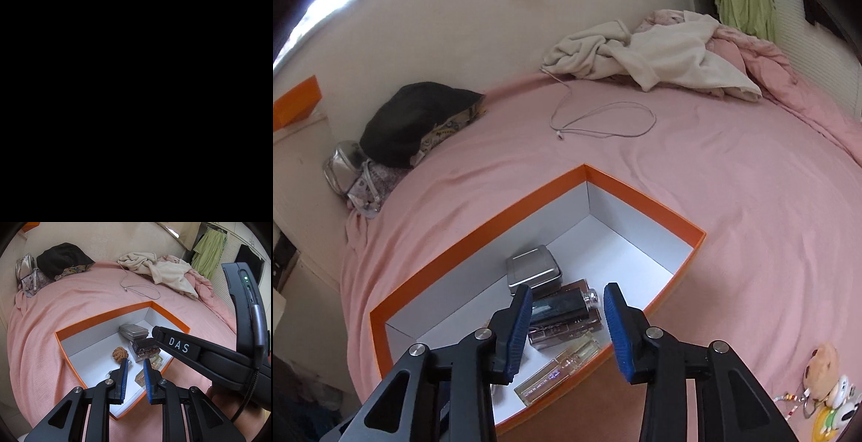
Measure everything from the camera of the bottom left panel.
How far are the dark small box near x=144, y=343 and the brown knobbly ball near x=120, y=354 from each other?
1. 4 cm
2. 7 cm
=> 1
checking depth order, the silver tin near x=134, y=331 or the spot at x=179, y=392 nearer the camera?
1. the silver tin near x=134, y=331
2. the spot at x=179, y=392
=> 2
Which one is closer to the lens, the spot at x=140, y=365 or the spot at x=148, y=368, in this image?
1. the spot at x=148, y=368
2. the spot at x=140, y=365
=> 1
From the camera's point of view, is the dark small box near x=144, y=343 or the spot at x=123, y=268 farther away?
1. the spot at x=123, y=268
2. the dark small box near x=144, y=343
=> 1
Is the brown knobbly ball near x=120, y=354 more distant from the camera than 10 cm?
1. No
2. Yes
=> 2
